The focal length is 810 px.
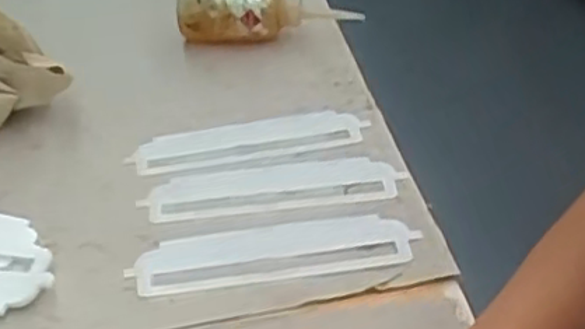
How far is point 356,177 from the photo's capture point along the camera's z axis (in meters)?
0.588

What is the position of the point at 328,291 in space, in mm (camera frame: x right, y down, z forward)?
(22, 78, 501)

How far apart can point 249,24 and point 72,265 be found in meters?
0.298

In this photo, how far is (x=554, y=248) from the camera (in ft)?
1.367

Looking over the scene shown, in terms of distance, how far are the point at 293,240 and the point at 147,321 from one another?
0.111 metres

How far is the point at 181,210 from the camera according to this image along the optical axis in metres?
0.572

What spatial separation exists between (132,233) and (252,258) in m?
0.090

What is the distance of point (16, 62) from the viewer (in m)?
0.653

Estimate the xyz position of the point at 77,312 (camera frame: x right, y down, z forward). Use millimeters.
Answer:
(-133, 92, 499)

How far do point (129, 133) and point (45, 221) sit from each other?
125mm

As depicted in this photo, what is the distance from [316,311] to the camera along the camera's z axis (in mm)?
491

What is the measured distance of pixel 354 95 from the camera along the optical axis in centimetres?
67.2

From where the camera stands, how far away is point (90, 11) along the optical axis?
108.3cm

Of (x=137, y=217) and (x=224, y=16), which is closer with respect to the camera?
(x=137, y=217)

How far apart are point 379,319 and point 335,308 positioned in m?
0.027

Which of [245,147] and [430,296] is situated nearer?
[430,296]

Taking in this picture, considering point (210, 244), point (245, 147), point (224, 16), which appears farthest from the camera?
point (224, 16)

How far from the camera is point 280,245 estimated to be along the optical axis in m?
0.537

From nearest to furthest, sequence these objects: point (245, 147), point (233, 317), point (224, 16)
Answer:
point (233, 317)
point (245, 147)
point (224, 16)

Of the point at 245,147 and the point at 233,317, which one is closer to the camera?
the point at 233,317

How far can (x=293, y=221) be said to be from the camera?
55.5cm

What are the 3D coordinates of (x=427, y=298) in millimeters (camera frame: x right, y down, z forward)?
(81, 81, 497)

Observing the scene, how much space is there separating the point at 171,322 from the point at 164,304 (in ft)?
0.054
